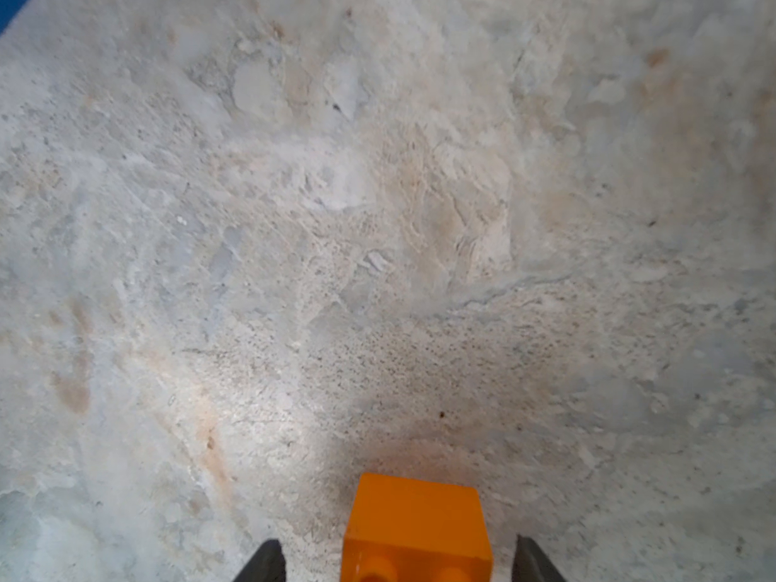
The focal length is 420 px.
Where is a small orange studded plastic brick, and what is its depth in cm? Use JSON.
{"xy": [417, 547], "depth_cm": 9.1}
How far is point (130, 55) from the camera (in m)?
0.109
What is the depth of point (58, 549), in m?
0.126
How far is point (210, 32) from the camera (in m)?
0.107
